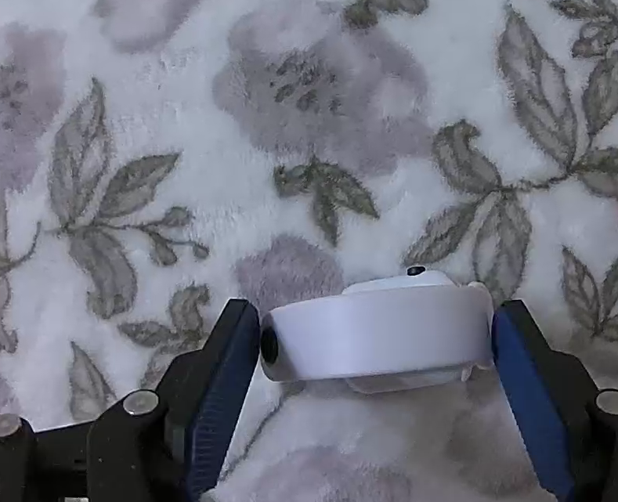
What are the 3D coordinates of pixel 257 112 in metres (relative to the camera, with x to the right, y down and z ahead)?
(-0.018, -0.045, 0.154)

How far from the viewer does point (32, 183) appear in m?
0.16

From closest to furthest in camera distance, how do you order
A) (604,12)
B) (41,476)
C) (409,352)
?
(41,476) → (409,352) → (604,12)

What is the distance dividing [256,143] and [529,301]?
0.10 metres

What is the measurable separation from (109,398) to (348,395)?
85mm

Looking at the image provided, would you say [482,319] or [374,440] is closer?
[482,319]

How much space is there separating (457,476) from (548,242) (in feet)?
0.29

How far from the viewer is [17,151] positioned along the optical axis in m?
0.16

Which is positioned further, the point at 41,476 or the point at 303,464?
the point at 303,464

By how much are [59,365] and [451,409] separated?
14.0cm

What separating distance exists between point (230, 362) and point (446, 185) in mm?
91

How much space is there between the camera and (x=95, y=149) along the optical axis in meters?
0.16

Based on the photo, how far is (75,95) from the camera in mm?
159

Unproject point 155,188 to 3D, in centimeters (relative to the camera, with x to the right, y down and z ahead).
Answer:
(-5.2, -2.0, 15.7)

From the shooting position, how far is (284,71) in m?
0.15

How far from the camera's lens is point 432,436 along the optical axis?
15.1 centimetres

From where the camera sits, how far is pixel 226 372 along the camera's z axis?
3.80 inches

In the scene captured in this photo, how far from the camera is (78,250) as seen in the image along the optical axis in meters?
0.16

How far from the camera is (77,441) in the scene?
7.7 cm

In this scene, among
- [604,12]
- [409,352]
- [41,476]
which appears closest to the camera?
[41,476]

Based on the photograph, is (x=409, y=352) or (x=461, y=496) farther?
(x=461, y=496)

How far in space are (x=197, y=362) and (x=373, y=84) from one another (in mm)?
106

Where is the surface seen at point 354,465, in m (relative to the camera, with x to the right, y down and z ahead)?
(0.013, 0.073, 0.152)
